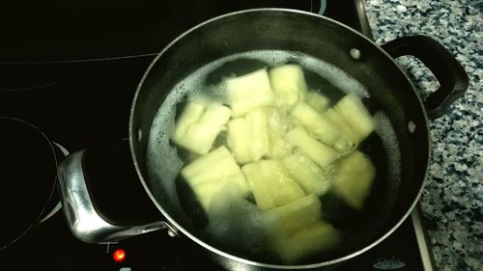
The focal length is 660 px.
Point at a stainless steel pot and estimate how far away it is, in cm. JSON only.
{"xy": [324, 49], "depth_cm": 59.1}
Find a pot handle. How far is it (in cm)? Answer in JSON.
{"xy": [105, 195], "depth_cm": 55.1}
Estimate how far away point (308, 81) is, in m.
0.612
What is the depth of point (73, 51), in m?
0.570
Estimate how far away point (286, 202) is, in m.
0.531
